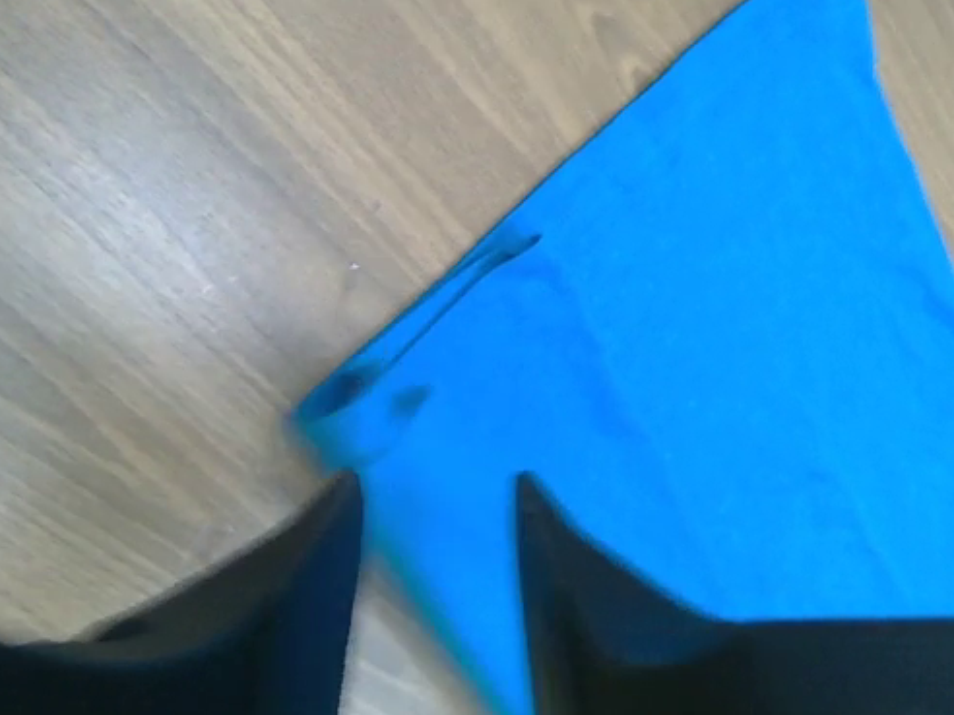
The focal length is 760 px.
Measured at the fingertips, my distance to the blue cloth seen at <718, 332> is 18 centimetres.
